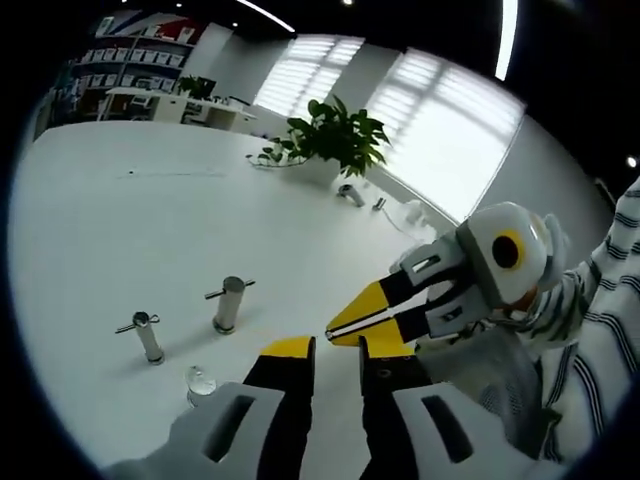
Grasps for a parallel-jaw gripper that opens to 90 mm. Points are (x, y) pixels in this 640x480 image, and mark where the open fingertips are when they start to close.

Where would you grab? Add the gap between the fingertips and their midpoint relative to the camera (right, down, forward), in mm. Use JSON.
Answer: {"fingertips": [[217, 289], [242, 322]], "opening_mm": 42, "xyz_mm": [-96, 56, 171]}

